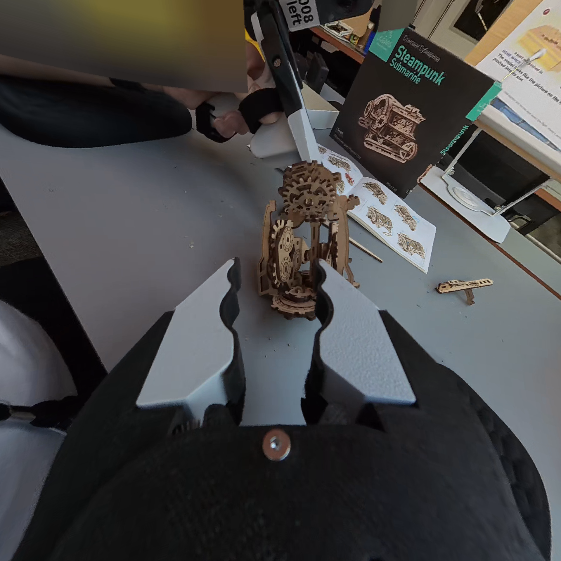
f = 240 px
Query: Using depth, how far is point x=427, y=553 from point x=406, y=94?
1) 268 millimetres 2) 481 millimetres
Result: 2) 481 millimetres
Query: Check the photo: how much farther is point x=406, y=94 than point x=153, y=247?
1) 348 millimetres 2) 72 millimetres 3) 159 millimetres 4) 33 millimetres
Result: 3) 159 millimetres
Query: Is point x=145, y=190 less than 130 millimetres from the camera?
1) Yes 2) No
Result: 2) No
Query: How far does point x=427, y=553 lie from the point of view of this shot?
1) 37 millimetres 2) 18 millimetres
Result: 1) 37 millimetres
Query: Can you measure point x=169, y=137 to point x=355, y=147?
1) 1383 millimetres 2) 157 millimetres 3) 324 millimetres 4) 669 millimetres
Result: 3) 324 millimetres
